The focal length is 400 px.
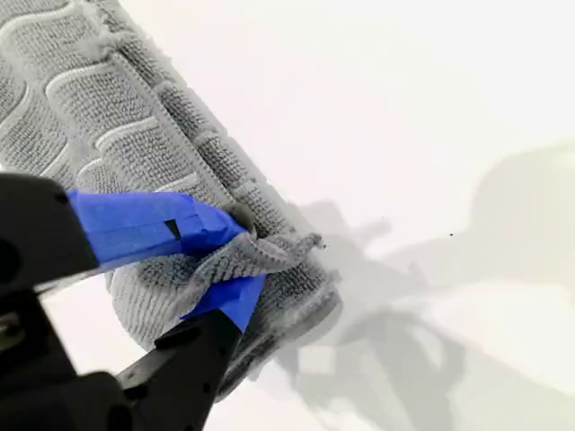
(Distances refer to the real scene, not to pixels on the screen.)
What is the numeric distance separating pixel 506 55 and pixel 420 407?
0.473 ft

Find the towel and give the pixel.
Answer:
[91,108]

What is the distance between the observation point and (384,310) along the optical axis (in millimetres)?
178

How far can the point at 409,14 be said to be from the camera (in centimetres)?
14.1

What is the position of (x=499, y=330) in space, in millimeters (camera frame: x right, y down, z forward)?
(83, 46, 163)

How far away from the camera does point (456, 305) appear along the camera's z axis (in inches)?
6.56

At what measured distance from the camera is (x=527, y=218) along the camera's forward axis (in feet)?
0.49

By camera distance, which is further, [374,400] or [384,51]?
[374,400]

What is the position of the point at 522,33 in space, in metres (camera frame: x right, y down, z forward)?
(0.075, -0.059, 0.132)

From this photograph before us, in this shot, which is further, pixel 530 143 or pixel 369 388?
pixel 369 388

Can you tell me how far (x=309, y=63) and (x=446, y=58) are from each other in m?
0.05

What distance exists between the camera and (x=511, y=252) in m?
0.15

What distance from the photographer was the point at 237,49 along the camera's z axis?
0.17 meters

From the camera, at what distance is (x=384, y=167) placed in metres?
0.16

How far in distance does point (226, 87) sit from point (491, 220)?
0.393ft

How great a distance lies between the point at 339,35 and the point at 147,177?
0.09 metres

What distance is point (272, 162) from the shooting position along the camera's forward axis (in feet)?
0.58
